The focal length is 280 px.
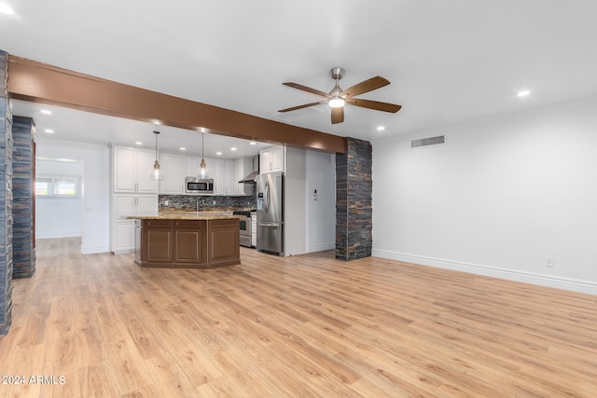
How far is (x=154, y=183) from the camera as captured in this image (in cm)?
709

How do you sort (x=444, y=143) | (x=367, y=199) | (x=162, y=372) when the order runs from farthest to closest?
(x=367, y=199), (x=444, y=143), (x=162, y=372)

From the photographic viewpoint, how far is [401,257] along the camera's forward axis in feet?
19.1

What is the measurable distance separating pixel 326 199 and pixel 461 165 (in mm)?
3101

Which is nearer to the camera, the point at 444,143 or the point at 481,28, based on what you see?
the point at 481,28

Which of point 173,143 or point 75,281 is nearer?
point 75,281

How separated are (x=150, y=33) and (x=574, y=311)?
5.15 meters

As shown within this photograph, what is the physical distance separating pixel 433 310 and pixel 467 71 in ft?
8.71

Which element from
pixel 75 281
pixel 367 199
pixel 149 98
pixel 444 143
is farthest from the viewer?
pixel 367 199

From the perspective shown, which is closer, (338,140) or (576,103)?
(576,103)

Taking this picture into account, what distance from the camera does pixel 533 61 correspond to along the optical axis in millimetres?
2744

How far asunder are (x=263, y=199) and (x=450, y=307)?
441cm

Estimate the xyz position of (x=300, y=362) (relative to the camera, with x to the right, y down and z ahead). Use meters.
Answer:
(0.02, 1.27, 2.16)

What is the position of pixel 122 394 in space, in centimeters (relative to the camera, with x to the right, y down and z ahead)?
(-112, 124, 177)

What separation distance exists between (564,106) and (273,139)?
4.27m

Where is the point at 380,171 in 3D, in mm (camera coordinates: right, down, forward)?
(1834, -629, 6258)

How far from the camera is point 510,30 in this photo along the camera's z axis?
7.38 ft

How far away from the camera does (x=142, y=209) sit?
274 inches

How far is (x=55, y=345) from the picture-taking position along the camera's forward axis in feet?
7.80

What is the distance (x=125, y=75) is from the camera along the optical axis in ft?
9.89

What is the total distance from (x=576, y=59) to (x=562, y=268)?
2882 mm

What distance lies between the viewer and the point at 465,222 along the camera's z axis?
4938mm

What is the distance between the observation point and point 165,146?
6.75 meters
